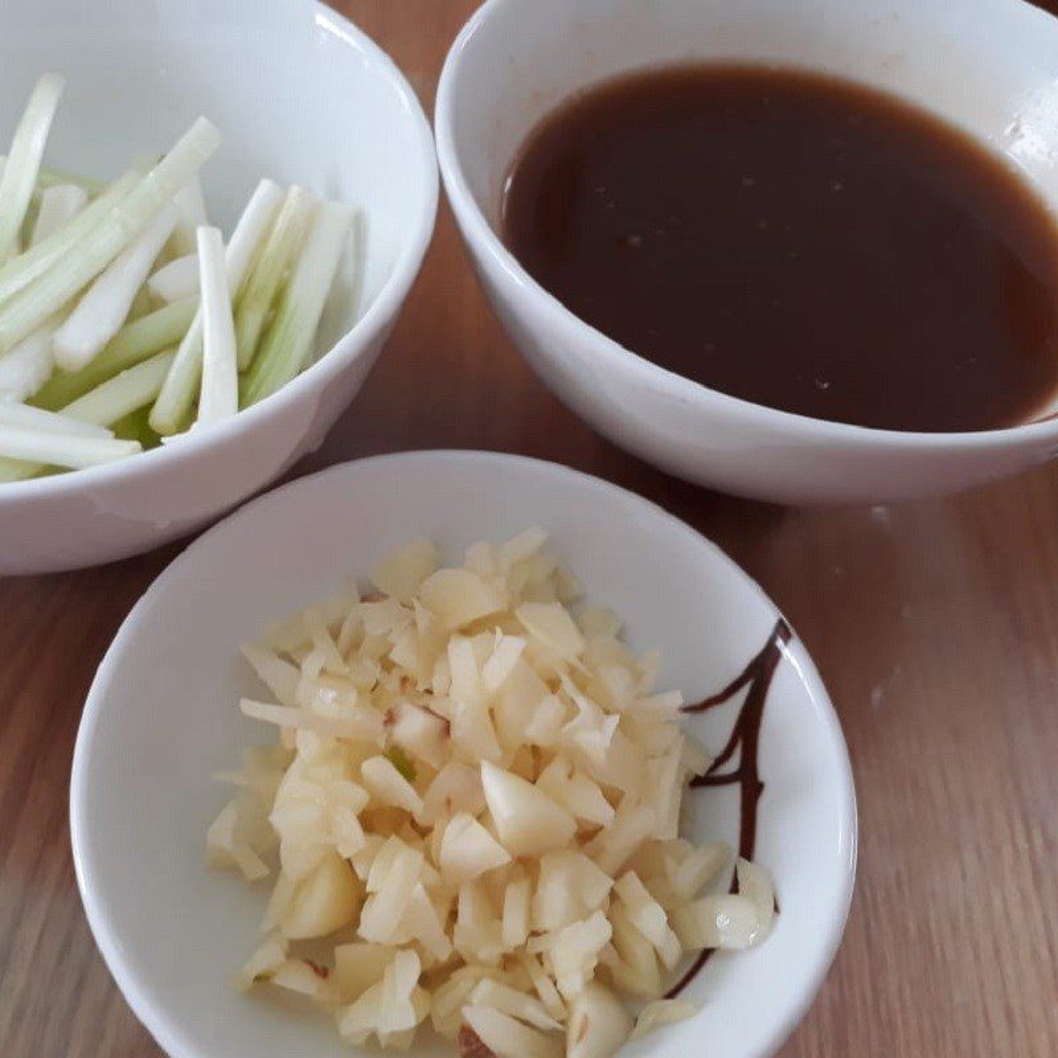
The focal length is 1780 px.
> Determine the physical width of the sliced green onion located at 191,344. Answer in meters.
Somewhere near 0.006 m.
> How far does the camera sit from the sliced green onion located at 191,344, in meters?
It's roughly 0.260 m from the lens.
